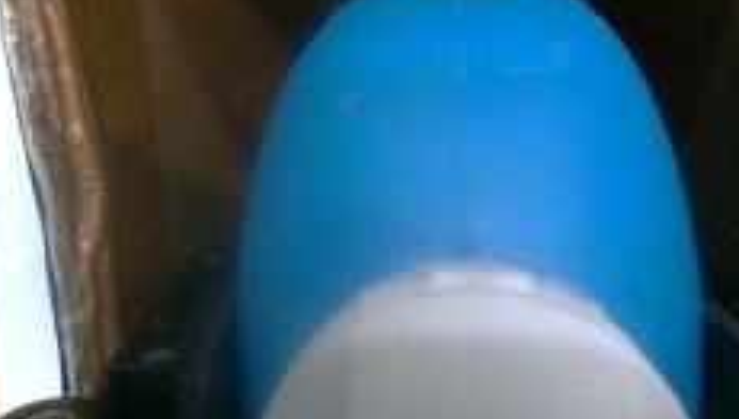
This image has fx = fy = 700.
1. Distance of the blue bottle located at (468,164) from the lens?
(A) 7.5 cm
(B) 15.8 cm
(A) 7.5 cm
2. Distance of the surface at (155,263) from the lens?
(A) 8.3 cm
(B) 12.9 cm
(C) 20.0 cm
(A) 8.3 cm
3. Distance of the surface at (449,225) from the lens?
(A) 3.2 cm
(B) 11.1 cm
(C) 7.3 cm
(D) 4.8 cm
(C) 7.3 cm
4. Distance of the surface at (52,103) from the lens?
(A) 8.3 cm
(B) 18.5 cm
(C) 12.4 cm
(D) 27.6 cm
(A) 8.3 cm
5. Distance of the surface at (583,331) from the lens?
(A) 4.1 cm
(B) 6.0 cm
(B) 6.0 cm
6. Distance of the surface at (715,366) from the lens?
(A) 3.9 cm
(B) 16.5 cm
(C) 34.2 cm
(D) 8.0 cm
(D) 8.0 cm
